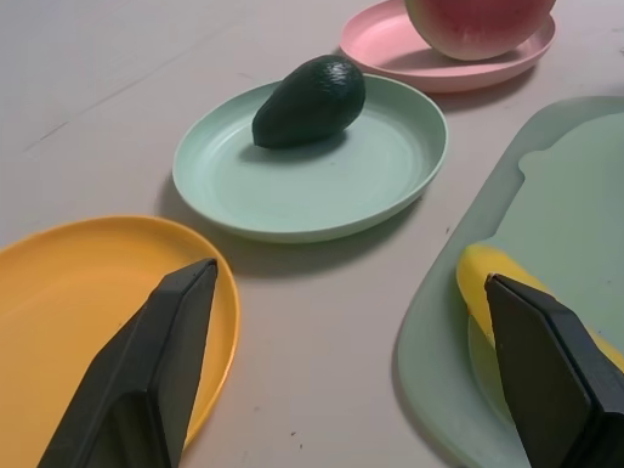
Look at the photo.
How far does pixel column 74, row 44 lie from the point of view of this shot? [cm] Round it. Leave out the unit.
61

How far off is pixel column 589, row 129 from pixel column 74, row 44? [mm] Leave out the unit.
592

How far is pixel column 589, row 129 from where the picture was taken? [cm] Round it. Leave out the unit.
35

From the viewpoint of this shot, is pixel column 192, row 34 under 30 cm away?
no

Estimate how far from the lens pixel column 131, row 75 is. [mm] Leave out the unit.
526

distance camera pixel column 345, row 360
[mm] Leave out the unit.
241

